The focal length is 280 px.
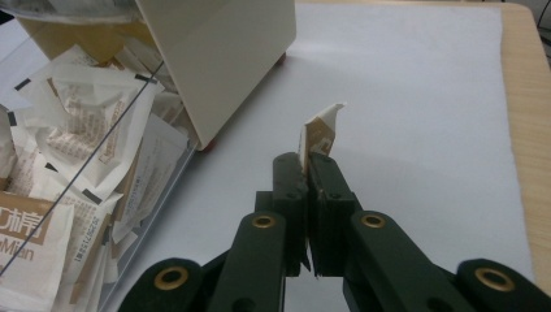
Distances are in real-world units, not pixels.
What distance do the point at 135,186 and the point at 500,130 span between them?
233 millimetres

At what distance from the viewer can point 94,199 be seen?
0.132 meters

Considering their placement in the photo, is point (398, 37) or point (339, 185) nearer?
point (339, 185)

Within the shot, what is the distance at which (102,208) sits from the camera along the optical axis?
13.2cm

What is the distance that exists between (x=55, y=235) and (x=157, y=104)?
8.0 centimetres

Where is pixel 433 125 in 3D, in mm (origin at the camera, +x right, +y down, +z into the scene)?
(114, -22, 202)

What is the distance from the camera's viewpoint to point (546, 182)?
181 millimetres

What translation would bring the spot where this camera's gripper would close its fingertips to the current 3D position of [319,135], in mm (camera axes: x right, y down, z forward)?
(11, -16, 16)

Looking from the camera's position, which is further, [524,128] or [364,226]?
[524,128]

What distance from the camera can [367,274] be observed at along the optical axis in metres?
0.060

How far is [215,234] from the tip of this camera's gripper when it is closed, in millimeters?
80

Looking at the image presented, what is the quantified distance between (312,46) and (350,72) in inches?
2.40

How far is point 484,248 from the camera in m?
0.144

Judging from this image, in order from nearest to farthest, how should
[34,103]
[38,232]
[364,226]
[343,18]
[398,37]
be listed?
[364,226] → [38,232] → [34,103] → [398,37] → [343,18]

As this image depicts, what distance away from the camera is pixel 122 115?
12.7cm

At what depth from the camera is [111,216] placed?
13.7cm

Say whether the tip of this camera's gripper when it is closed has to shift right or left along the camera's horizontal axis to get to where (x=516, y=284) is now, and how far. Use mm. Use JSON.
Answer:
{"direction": "right", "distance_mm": 36}

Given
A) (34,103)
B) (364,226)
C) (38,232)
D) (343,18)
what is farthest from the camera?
(343,18)

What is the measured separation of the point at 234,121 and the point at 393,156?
0.399ft

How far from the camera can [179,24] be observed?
0.141 m

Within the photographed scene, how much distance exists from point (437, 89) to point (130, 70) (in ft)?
0.751

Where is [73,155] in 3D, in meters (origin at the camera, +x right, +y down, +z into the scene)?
(-0.096, 0.000, 0.134)

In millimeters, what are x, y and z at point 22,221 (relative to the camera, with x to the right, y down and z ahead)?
(-115, 30, 128)

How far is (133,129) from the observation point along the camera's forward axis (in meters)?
0.139

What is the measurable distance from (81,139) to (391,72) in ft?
0.775

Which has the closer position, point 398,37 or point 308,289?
point 308,289

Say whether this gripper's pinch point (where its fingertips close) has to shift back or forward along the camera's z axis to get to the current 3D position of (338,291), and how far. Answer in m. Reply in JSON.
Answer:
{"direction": "forward", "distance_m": 0.026}
